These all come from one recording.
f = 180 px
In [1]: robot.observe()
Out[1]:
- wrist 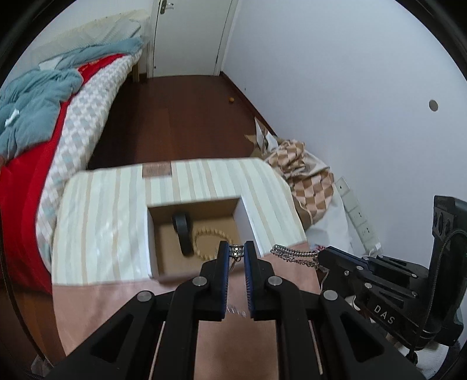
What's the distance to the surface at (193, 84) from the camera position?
roughly 1.745 m
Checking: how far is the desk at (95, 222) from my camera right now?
roughly 0.296 m
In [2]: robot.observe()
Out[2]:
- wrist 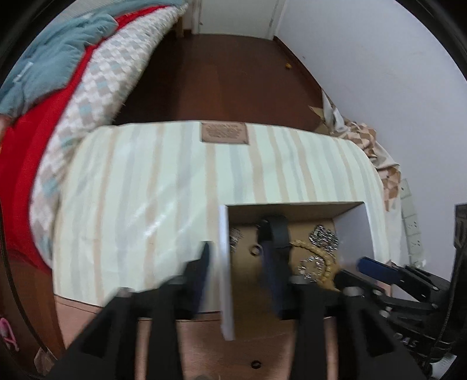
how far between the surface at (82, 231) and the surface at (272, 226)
roughly 0.250 m
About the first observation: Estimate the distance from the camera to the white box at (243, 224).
roughly 0.333 m
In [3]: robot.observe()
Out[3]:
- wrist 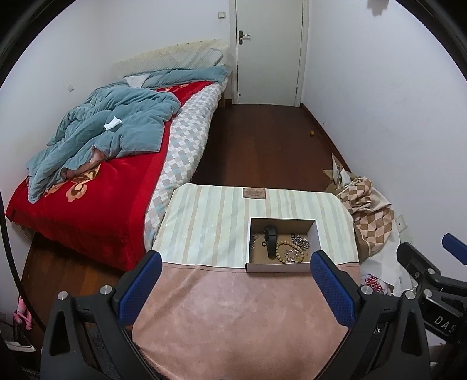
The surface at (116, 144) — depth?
roughly 0.669 m
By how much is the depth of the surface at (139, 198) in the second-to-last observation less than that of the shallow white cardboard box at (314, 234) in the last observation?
0.210 m
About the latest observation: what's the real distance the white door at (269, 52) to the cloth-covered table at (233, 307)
roughly 2.413 m
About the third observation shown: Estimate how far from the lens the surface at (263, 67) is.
roughly 1.858 m
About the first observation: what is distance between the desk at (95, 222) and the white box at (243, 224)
roughly 0.314 m
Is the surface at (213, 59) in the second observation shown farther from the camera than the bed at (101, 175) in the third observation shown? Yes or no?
yes
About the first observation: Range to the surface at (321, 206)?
roughly 0.742 m
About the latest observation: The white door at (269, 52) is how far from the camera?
roughly 1.695 m
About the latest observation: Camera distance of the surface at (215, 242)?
roughly 0.473 m
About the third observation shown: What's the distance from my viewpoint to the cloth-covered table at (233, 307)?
roughly 0.352 m
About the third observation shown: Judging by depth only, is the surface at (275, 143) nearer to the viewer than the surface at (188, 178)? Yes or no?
no
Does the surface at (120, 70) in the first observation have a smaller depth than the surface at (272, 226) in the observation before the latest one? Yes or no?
no
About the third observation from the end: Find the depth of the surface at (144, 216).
roughly 0.266 m
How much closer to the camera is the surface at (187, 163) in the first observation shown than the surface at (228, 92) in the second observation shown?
0.543 m
